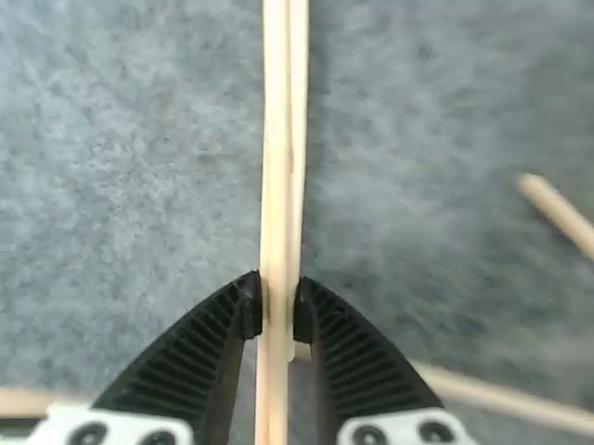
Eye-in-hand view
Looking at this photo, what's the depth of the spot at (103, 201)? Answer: 12.3 centimetres
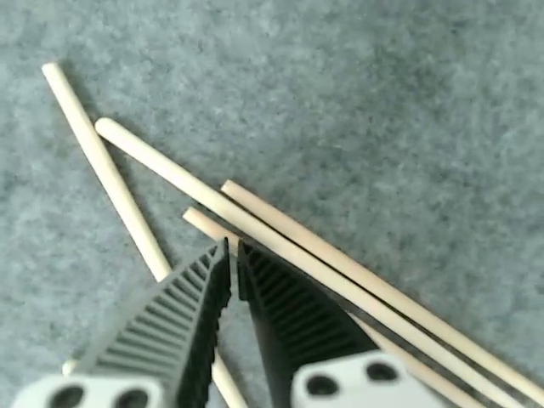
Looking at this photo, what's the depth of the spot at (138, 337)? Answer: 8.5 centimetres
